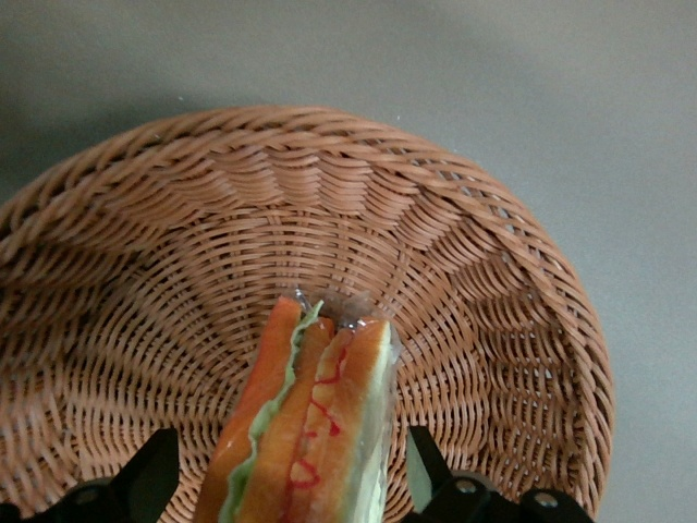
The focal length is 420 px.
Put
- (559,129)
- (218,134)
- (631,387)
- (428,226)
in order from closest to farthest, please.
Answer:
1. (218,134)
2. (428,226)
3. (559,129)
4. (631,387)

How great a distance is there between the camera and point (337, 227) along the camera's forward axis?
0.631 feet

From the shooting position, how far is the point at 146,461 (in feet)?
0.389

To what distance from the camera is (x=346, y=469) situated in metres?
0.124

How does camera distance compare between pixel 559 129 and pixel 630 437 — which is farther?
pixel 630 437

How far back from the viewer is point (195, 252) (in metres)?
0.189

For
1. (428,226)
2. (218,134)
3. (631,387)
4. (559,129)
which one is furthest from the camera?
(631,387)

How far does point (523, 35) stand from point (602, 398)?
6.81 inches

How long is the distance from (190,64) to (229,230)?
78 mm

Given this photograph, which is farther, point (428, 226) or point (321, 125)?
point (428, 226)

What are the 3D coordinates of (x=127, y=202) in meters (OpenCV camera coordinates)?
(-0.085, -0.025, 0.161)

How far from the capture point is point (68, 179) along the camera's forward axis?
0.146m

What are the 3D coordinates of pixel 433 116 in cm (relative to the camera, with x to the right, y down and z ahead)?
(4.0, -7.4, 20.7)

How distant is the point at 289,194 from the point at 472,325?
0.110 meters

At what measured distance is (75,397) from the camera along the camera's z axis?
0.199m

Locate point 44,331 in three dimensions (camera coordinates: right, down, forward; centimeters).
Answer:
(-13.3, 2.8, 18.1)

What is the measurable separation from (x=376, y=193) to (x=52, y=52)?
154 millimetres

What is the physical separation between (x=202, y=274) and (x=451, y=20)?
167mm

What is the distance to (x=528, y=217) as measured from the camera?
16.4 centimetres

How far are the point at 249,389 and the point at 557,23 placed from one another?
0.719 ft

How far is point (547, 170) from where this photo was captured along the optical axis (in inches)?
8.57

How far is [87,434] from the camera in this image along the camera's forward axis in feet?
0.665
